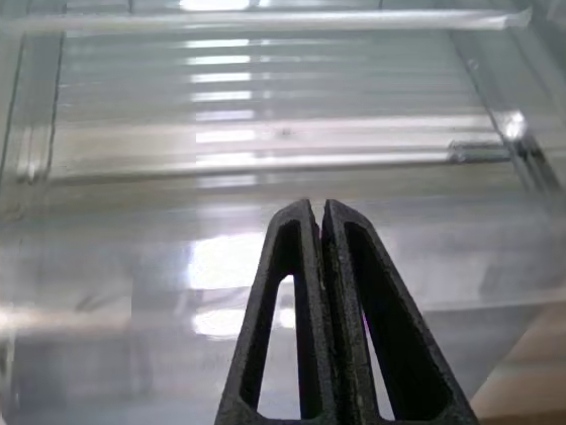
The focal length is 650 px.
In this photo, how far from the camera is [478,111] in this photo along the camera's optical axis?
586 millimetres

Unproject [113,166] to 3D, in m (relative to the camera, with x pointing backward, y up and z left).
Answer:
(-0.562, 0.039, 0.147)

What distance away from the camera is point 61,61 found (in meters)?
0.528

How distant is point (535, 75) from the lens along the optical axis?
545 mm

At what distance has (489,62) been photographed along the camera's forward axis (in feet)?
1.862

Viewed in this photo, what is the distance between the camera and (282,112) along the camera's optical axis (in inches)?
22.28

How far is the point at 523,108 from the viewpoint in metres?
0.559

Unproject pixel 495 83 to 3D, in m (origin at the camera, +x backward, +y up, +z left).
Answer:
(-0.571, 0.111, -0.183)

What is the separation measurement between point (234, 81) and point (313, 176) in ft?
0.361

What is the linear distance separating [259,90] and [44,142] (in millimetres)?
184

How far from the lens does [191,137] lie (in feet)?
1.828

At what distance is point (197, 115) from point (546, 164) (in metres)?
0.299

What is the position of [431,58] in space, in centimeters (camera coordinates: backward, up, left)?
(-57.1, 13.2, -12.7)

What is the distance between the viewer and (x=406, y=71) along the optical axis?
1.867 feet

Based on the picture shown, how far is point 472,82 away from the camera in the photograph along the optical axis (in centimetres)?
58.1
